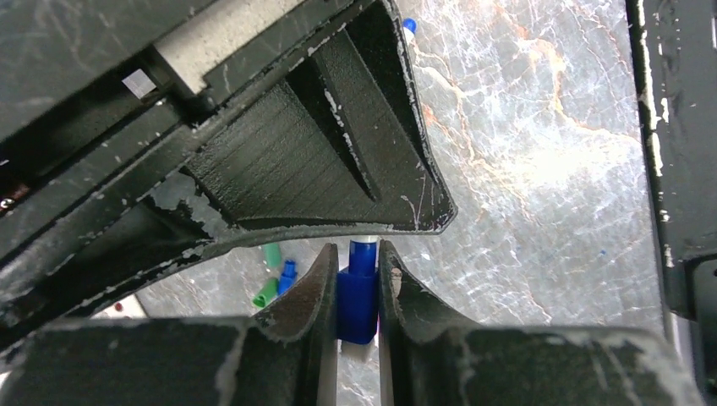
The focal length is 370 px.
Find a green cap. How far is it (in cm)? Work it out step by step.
Location: (272, 281)
Opposite edges: (257, 305), (277, 280)
Apparent span = √((277 - 257)² + (305 - 280)²) = 32 px
Physical span ≈ 2.5 cm
Depth = focal length · physical span / apparent span = 370 · 2.5 / 32 = 28.9 cm
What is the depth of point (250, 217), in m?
0.08
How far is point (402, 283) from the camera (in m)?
0.10
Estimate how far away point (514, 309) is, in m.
0.29
